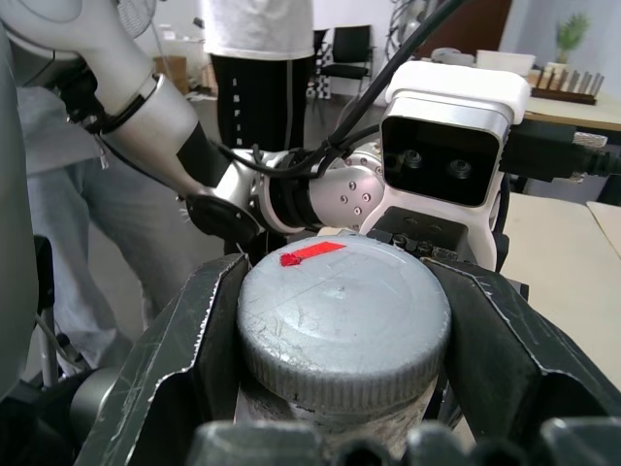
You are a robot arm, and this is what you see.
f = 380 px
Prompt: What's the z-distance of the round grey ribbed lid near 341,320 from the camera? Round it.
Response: approx. 3 inches

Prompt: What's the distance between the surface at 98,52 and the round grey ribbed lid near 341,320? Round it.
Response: approx. 10 inches

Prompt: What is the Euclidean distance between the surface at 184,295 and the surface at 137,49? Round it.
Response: approx. 10 inches

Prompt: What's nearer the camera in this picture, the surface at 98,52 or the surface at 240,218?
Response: the surface at 98,52

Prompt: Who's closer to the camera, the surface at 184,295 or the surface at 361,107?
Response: the surface at 184,295

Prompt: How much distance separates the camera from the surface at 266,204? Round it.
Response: approx. 12 inches

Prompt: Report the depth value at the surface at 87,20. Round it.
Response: approx. 9 inches

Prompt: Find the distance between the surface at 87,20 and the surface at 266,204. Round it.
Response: approx. 6 inches

